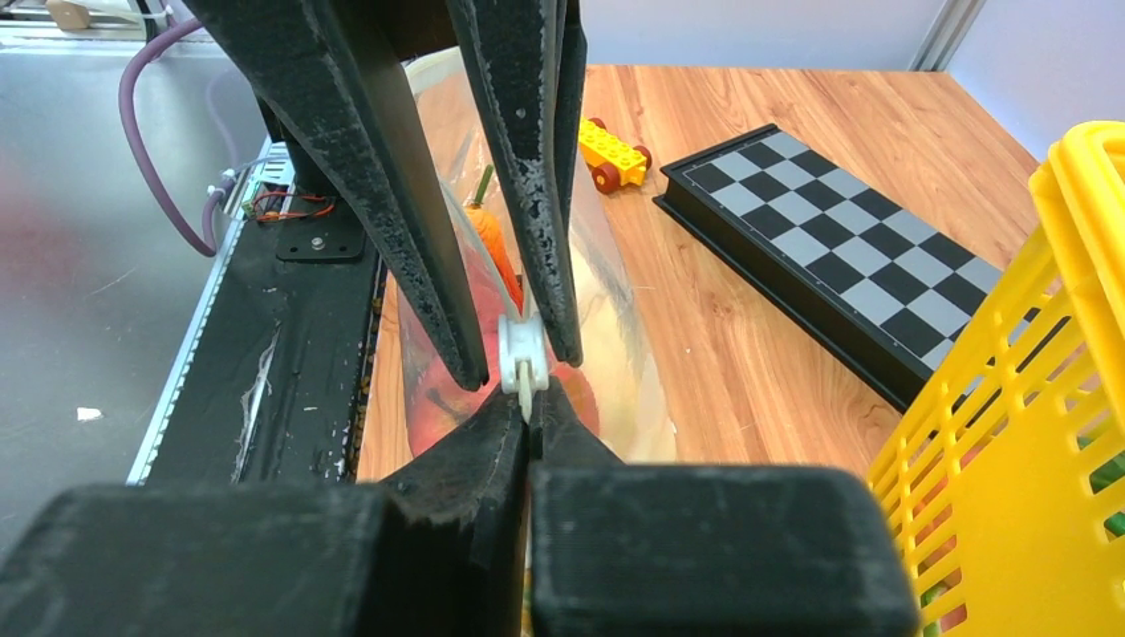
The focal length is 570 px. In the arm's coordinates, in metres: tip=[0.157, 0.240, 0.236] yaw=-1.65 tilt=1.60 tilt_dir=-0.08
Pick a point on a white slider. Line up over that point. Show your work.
White slider: at (522, 362)
Where the gripper would land: (534, 384)
Offset right in the picture ≈ -0.003 m
Offset up in the picture ≈ -0.009 m (measured parallel to the ground, though from here the point appears above the landing spot)
Picture right, in the arm's axes = (cos(yaw), sin(yaw)) = (cos(-1.65), sin(-1.65)) = (-0.079, -0.997)
Picture up, in the arm's axes = (-sin(yaw), cos(yaw)) = (0.997, -0.079)
Move = offset right × picture right + offset up × picture up = -0.003 × (-0.079, -0.997) + (-0.009) × (0.997, -0.079) = (-0.009, 0.004) m
New position = tip + move = (0.157, 0.240) + (-0.009, 0.004) = (0.148, 0.244) m
Distance to move = √((-0.009)² + 0.004²) = 0.010 m
Lined up before moving (within 0.02 m)? 0.010 < 0.02, so yes
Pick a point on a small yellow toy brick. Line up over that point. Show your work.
Small yellow toy brick: at (612, 149)
Where the gripper would land: (534, 384)
Offset right in the picture ≈ 0.075 m
Offset up in the picture ≈ 0.405 m
Picture right, in the arm's axes = (cos(yaw), sin(yaw)) = (cos(-1.65), sin(-1.65)) = (-0.079, -0.997)
Picture up, in the arm's axes = (-sin(yaw), cos(yaw)) = (0.997, -0.079)
Move = offset right × picture right + offset up × picture up = 0.075 × (-0.079, -0.997) + 0.405 × (0.997, -0.079) = (0.398, -0.107) m
New position = tip + move = (0.157, 0.240) + (0.398, -0.107) = (0.555, 0.133) m
Distance to move = √(0.398² + (-0.107)²) = 0.412 m
Lined up before moving (within 0.02 m)? 0.412 ≥ 0.02, so no
